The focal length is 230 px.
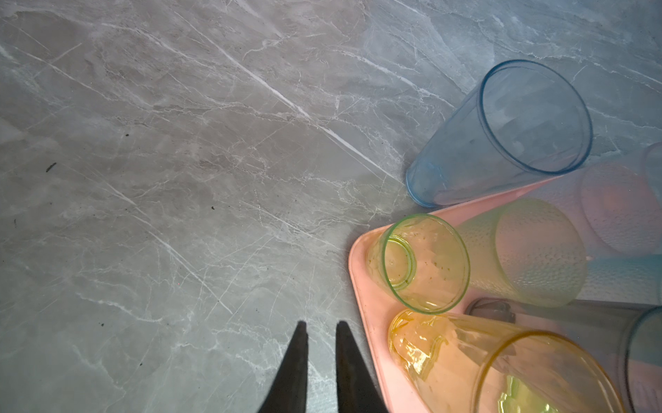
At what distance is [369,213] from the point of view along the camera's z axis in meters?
0.278

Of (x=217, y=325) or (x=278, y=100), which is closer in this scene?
(x=217, y=325)

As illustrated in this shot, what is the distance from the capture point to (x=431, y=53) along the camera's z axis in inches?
13.54

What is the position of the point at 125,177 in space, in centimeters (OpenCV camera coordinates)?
(-22.3, -3.0, 24.8)

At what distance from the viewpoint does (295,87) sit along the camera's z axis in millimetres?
300

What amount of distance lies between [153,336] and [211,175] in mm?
159

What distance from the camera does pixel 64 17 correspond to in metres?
0.276

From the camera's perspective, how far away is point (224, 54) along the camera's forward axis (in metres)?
0.296

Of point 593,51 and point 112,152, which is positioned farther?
point 593,51

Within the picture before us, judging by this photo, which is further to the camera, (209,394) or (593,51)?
(593,51)

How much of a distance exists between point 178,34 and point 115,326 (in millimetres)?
324

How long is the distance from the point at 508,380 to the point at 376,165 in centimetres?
21.7

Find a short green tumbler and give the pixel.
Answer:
[424, 264]

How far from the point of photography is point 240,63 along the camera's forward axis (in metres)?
0.296

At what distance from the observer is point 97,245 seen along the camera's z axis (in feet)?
0.756

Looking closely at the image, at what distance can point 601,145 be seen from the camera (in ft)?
1.150

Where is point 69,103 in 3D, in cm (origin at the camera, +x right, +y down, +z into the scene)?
(-29.8, -11.1, 25.6)

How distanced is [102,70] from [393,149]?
1.190 feet
